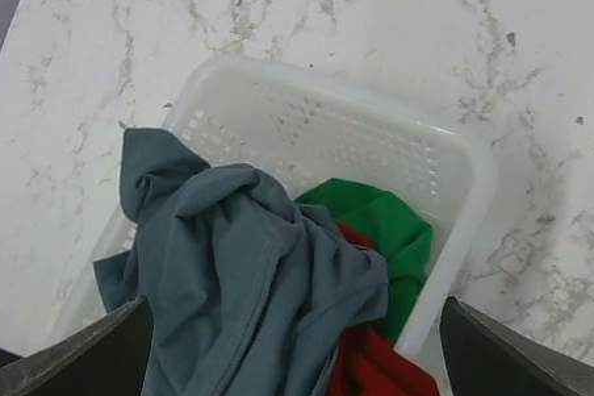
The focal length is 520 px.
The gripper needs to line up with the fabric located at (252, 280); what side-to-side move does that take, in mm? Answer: 27 mm to the left
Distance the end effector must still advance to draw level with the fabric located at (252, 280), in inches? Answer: approx. 4.2 in
